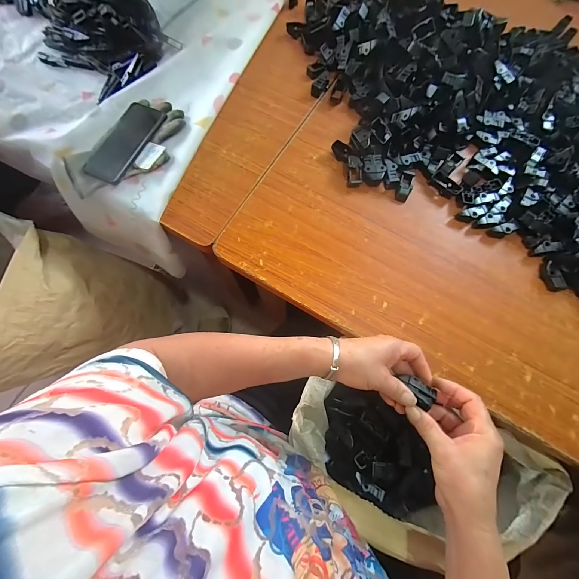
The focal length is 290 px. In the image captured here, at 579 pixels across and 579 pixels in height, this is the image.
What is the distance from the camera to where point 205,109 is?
21.02 inches

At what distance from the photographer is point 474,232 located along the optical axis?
0.47 meters

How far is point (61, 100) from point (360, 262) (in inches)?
24.36

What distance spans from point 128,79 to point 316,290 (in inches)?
20.91

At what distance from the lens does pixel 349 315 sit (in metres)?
0.43

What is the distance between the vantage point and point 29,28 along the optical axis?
60.1 cm

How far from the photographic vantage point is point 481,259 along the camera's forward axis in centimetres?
45.9

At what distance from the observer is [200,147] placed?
51.0 cm

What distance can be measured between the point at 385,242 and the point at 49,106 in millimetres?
656

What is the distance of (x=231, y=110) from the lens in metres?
0.53

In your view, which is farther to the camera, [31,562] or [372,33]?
[372,33]

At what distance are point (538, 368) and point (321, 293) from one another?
32.1 cm

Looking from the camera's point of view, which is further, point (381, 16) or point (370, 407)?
point (381, 16)

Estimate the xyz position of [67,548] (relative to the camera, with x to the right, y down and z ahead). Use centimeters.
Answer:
(-9.7, 11.3, 12.6)

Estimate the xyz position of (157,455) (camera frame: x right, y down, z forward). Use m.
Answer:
(-0.095, 0.119, 0.208)

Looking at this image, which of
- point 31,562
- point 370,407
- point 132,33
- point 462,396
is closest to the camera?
point 31,562

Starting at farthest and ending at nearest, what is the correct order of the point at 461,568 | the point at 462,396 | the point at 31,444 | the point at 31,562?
the point at 462,396 > the point at 461,568 > the point at 31,444 > the point at 31,562

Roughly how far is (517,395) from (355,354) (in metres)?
0.26

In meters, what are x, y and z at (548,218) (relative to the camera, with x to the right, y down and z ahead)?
(0.401, -0.110, 0.448)

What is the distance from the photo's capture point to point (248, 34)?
22.73 inches

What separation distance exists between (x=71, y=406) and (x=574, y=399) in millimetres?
574

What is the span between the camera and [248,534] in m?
0.21
